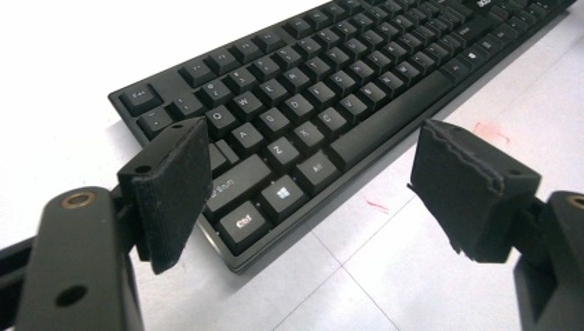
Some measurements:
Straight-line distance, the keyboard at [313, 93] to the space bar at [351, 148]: 0.044m.
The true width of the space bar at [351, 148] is 0.017m.
